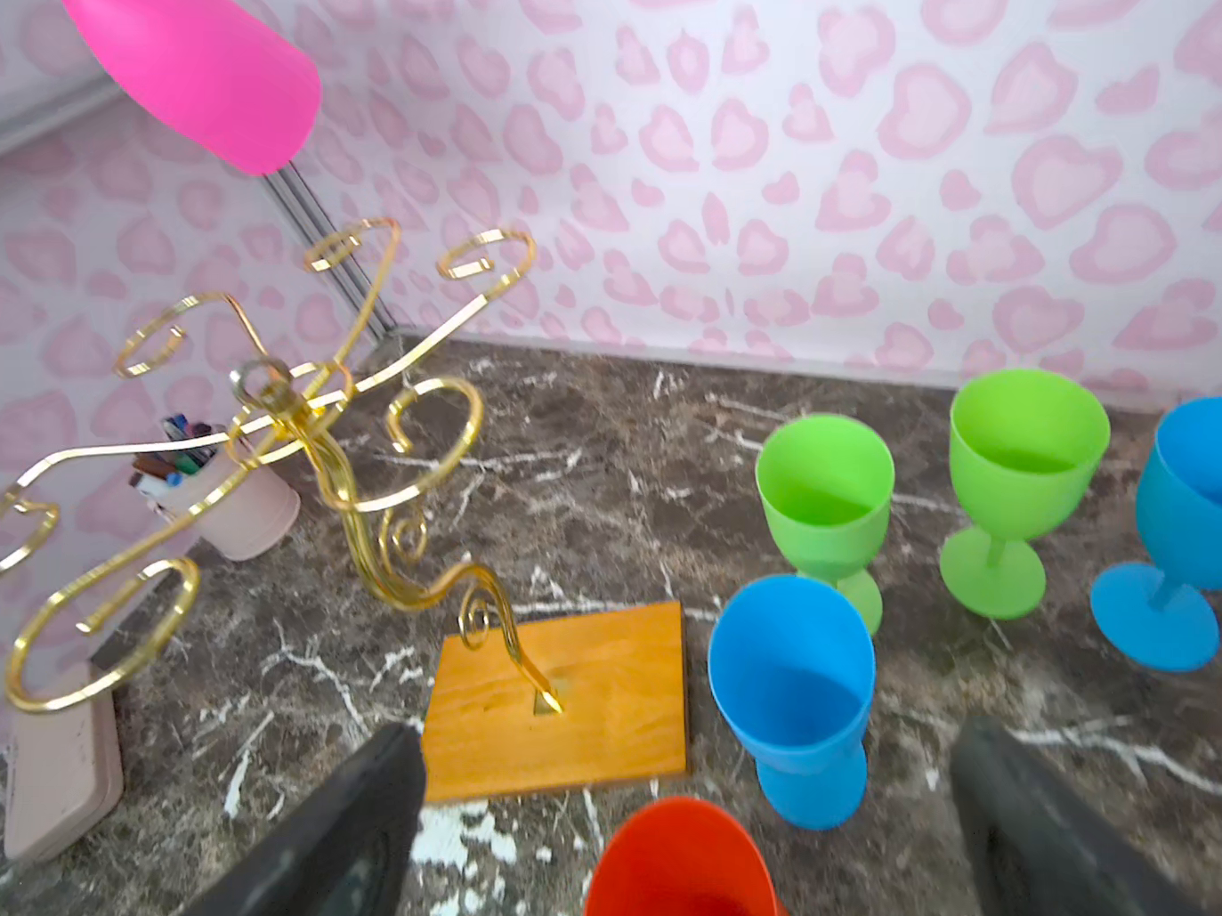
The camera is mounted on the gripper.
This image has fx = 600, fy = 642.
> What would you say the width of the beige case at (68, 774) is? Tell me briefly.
The beige case at (68, 774): about 9.9 cm.
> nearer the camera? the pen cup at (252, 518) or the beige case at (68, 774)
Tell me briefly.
I'd say the beige case.
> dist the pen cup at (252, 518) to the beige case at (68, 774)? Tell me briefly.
It's about 23.6 cm.
